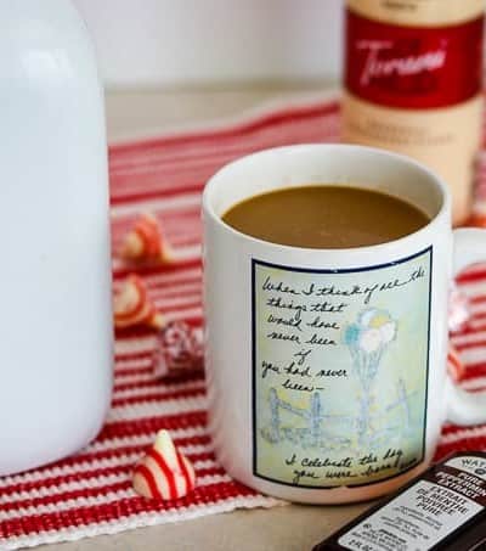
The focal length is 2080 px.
Operator: Depth to the white mug rim, please. Tell me briefly.
Robot: Its depth is about 27.6 inches.
Operator: Can you tell if the striped candy at (164, 471) is more than 20 inches away from the camera? True or false?
Robot: True
Operator: If you stretched a string from the striped candy at (164, 471) straight to the white mug rim at (328, 146), how long would it be? Tell me briefly.
Robot: About 4.8 inches, straight-line.
Operator: dist the surface at (457, 4) to the surface at (401, 101)? Tell me briefly.
Robot: It comes to 1.8 inches.
